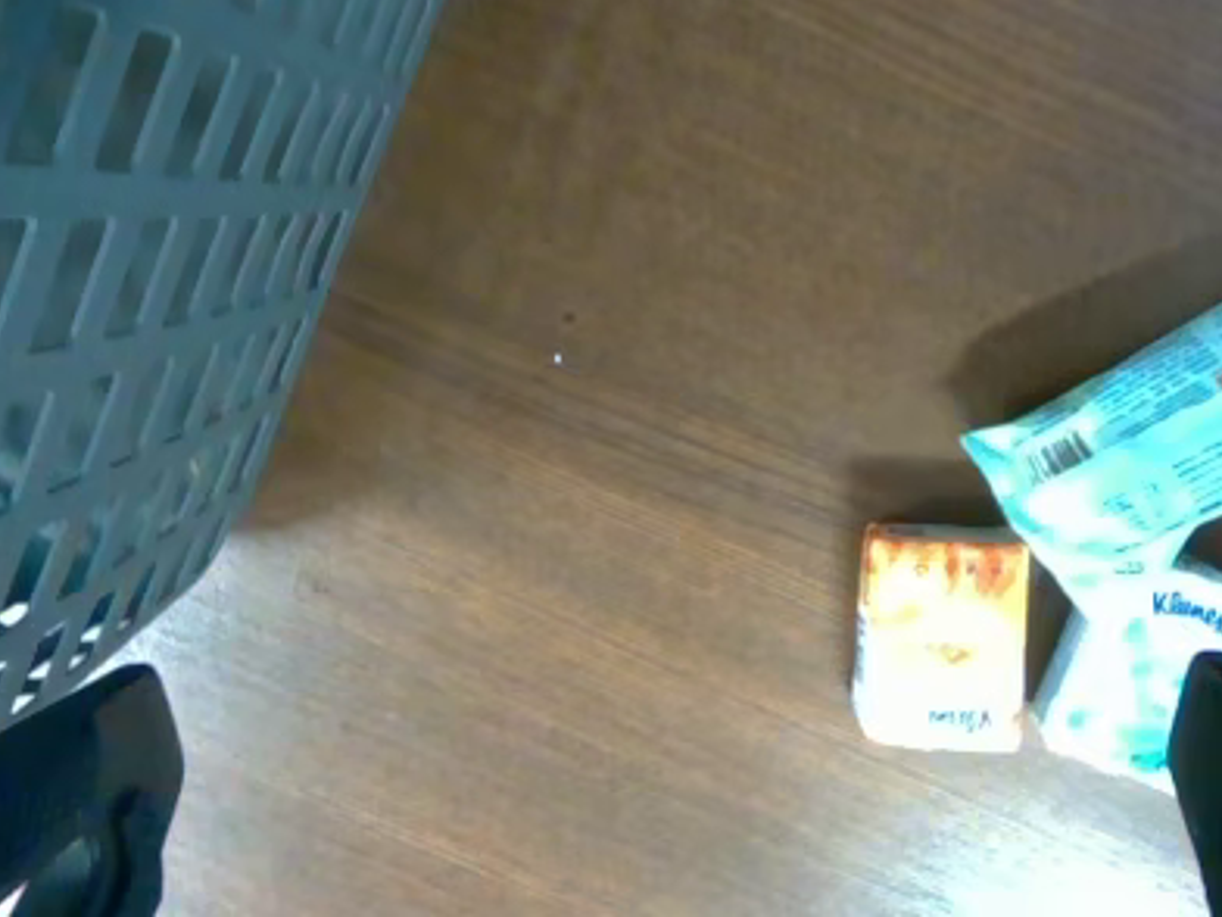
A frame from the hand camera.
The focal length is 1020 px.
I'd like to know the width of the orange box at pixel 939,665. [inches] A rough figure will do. 2 inches.
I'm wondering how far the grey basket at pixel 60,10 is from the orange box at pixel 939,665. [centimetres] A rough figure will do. 31 centimetres.
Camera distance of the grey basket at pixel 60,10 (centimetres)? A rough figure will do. 16 centimetres.
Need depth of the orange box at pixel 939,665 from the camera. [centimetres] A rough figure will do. 35 centimetres.
